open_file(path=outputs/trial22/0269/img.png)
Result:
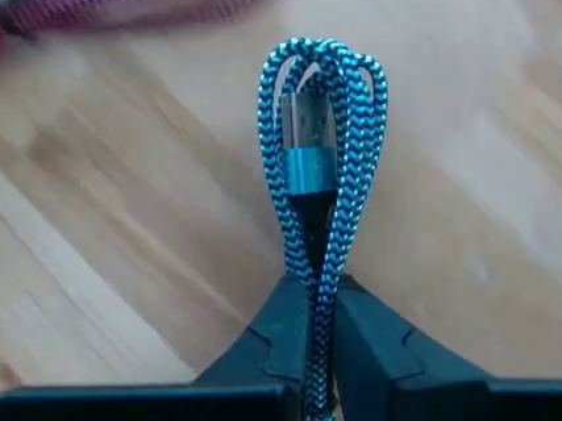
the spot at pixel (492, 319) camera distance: 11.0 centimetres
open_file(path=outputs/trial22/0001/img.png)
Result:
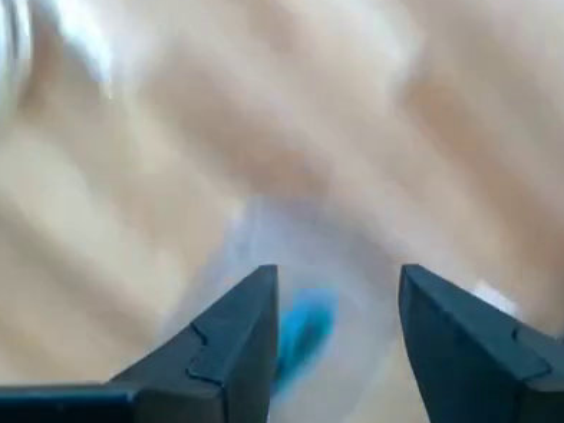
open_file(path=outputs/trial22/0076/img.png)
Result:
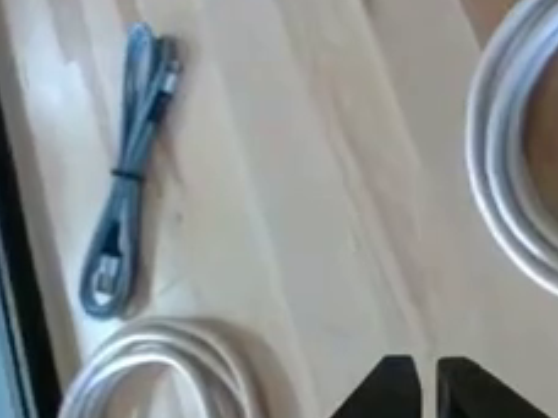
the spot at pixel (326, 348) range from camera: 36.8 centimetres
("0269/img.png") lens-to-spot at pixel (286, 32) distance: 11.8 centimetres
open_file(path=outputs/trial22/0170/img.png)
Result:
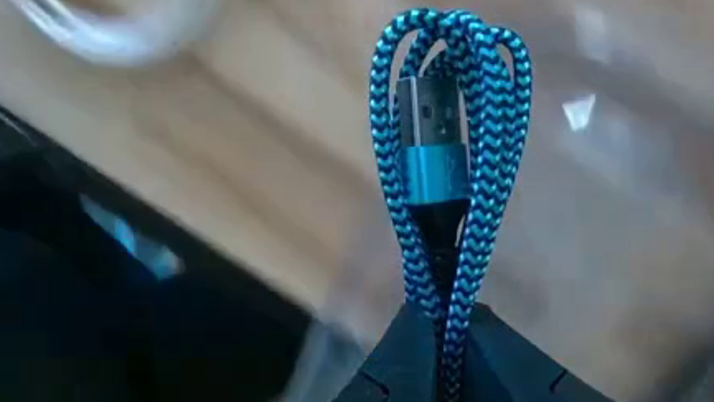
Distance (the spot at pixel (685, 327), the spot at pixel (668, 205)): 8.1 centimetres
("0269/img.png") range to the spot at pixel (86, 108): 13.0 centimetres
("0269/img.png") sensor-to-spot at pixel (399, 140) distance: 11.3 centimetres
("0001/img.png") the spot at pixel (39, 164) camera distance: 25.1 centimetres
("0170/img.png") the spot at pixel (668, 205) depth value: 28.3 centimetres
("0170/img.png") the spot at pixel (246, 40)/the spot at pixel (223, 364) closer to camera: the spot at pixel (246, 40)
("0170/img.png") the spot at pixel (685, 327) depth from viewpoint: 30.3 centimetres
